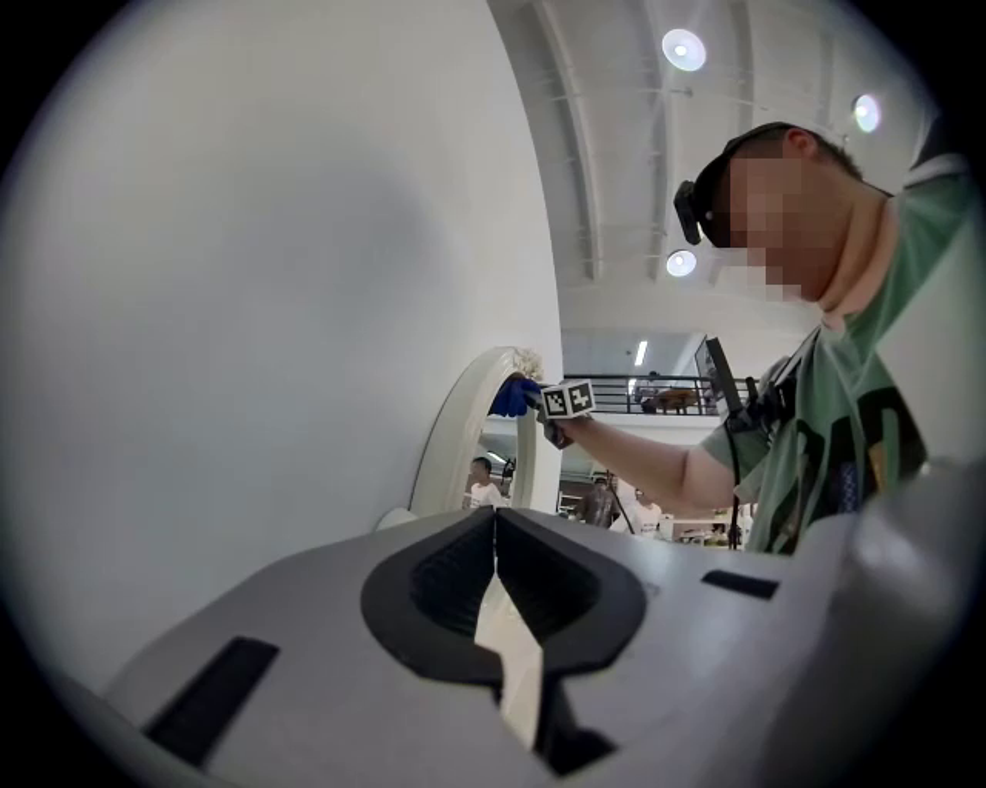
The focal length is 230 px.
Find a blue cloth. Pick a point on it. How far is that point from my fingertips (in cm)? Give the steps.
Where the fingertips would meet: pixel (508, 500), depth ≈ 11.0 cm
Blue cloth: pixel (509, 404), depth ≈ 55.0 cm
Ahead = object depth - fingertip depth = 55.0 - 11.0 = 44.0 cm
Right of the fingertips ≈ 3.2 cm
Down from the fingertips ≈ -3.1 cm
Distance = √(ahead² + right² + down²) = √(44.0² + 3.2² + (-3.1)²) = 44.2 cm
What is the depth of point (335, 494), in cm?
17.4
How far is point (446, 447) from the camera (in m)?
0.287
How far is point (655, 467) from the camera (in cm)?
41.3
